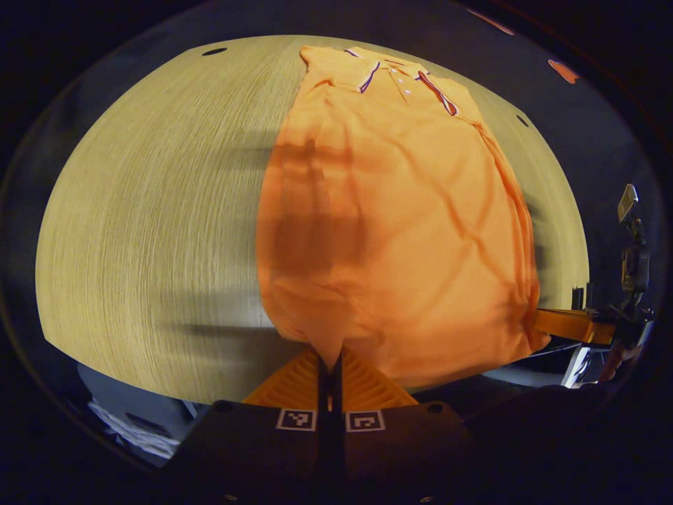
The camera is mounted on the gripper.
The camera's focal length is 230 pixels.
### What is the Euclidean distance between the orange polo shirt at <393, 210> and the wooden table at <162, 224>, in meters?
0.208 m

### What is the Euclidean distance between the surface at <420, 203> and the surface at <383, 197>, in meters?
0.039 m

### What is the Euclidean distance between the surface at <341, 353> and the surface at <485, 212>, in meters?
0.234 m

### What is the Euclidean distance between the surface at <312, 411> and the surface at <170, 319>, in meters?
0.145 m

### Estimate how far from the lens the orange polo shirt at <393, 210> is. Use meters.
0.194 m

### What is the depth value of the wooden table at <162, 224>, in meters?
0.150 m

